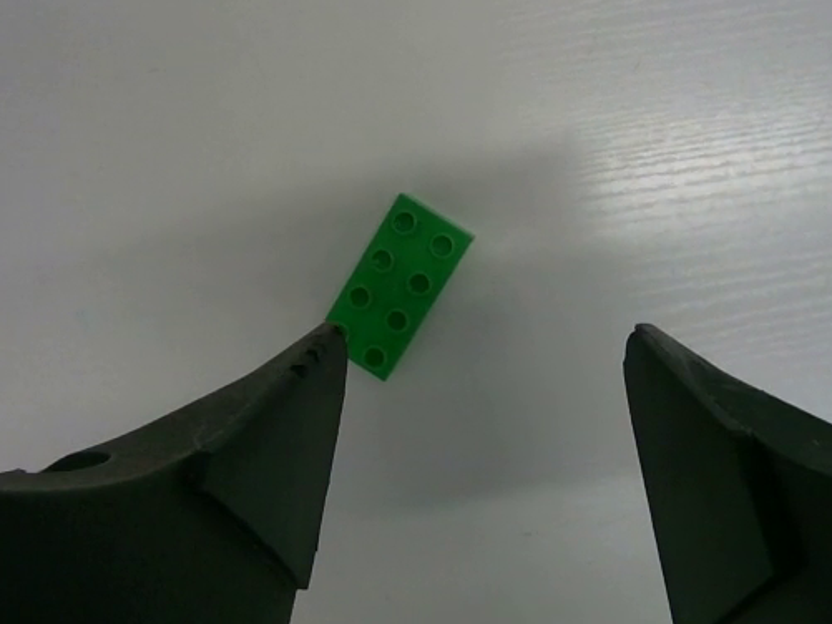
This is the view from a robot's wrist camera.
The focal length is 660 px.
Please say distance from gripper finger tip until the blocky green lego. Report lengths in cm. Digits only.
9.2

